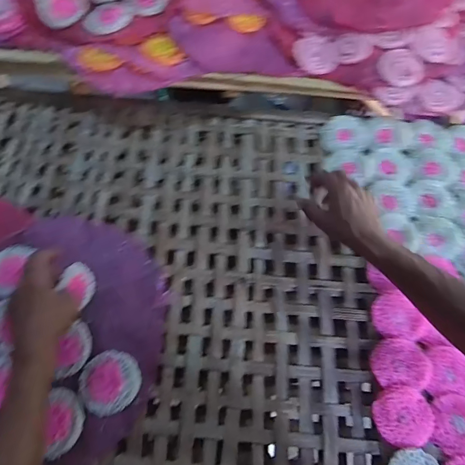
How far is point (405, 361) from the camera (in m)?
0.52
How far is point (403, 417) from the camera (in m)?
0.51
